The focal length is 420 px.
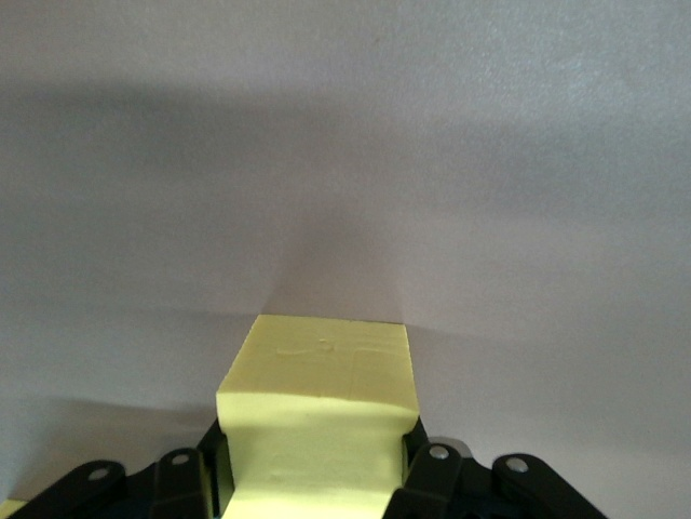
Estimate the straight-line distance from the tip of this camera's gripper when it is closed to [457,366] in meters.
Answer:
0.06

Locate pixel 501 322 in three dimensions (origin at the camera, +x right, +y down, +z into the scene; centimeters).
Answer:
(6.4, 2.6, 17.4)

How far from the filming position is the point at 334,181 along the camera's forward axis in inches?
6.05

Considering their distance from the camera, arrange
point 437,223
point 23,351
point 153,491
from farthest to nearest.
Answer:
1. point 23,351
2. point 437,223
3. point 153,491

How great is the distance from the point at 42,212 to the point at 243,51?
101 millimetres

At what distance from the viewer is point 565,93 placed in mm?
141

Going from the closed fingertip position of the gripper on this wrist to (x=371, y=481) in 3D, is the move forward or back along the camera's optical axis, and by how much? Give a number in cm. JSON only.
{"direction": "back", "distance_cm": 2.8}

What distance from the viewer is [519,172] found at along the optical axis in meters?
0.15

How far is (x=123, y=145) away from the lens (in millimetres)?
151

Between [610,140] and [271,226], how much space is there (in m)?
0.13

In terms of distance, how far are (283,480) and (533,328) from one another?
0.12 m

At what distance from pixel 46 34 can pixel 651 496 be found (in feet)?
1.07

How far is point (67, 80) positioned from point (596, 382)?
0.24 metres

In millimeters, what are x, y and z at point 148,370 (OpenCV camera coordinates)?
(-90, 49, 187)

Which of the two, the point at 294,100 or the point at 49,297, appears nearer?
the point at 294,100

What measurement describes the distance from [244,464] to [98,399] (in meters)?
0.10

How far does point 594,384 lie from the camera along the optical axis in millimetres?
184

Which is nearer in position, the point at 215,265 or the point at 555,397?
the point at 215,265

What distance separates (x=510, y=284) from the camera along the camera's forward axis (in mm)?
167

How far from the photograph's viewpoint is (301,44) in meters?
0.14

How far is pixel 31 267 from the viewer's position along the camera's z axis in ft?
0.56

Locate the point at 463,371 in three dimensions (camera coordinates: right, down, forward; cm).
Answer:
(5.1, 4.8, 18.3)

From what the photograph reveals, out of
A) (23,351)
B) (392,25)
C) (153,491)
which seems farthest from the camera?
(23,351)

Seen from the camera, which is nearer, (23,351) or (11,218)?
(11,218)

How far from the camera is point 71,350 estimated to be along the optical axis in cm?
18.5

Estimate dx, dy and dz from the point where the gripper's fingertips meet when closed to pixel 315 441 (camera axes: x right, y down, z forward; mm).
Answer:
(1, -3, -33)

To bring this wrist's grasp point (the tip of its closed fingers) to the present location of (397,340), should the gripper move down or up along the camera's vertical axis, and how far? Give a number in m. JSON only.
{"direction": "up", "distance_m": 0.029}
